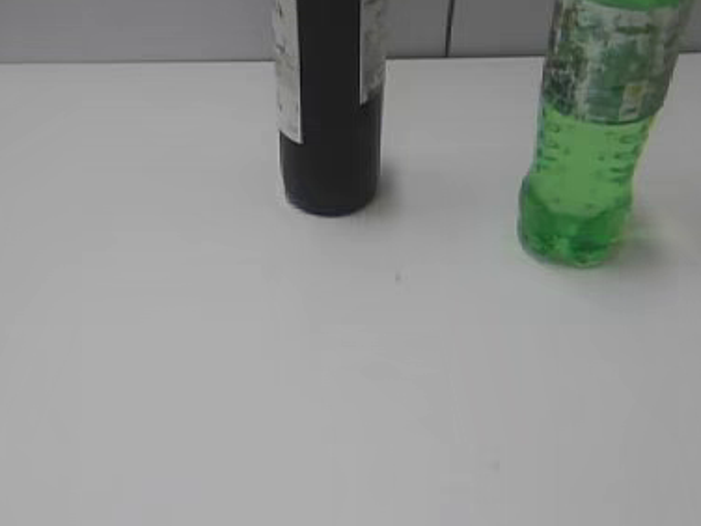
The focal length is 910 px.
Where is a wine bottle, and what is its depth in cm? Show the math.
Location: (329, 77)
Edges: (276, 92), (383, 92)
Span in pixels = 383 − 276 = 107 px
Real span ≈ 5.7 cm
Distance = focal length × real span ÷ span in pixels = 910 × 5.7 ÷ 107 = 48.5 cm
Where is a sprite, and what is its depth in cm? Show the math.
Location: (595, 127)
Edges: (540, 99), (656, 120)
Span in pixels = √((656 − 540)² + (120 − 99)²) = 118 px
Real span ≈ 5.6 cm
Distance = focal length × real span ÷ span in pixels = 910 × 5.6 ÷ 118 = 43.2 cm
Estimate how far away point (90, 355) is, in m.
0.45
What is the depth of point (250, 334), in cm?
45.9
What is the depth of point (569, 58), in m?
0.42
